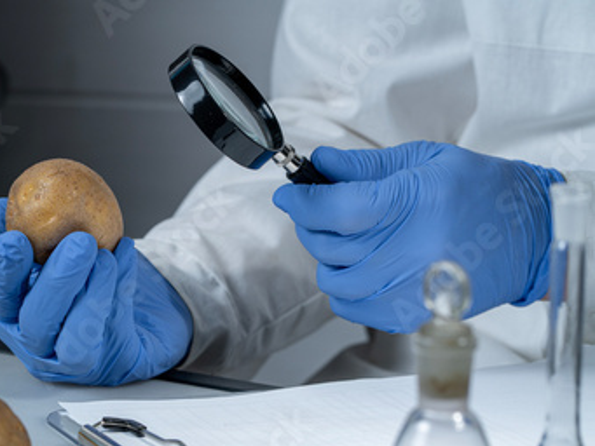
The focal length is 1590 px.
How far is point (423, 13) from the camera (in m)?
1.445
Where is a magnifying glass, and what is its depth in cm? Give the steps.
Pixel: (234, 114)
Edges: (178, 58), (327, 183)
Span in the image = √((327 - 178)² + (183 - 58)²) = 194 px
Actual span ≈ 12.4 cm
Depth = focal length · actual span / span in the image = 1590 · 12.4 / 194 = 101.6 cm
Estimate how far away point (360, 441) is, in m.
0.941
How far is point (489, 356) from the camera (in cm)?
134.2
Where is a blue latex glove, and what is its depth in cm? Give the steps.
Pixel: (421, 229)
Edges: (299, 229), (550, 229)
Span in the image = 550 - 299 = 251 px
Actual span ≈ 17.8 cm
Depth = focal length · actual span / span in the image = 1590 · 17.8 / 251 = 112.8 cm
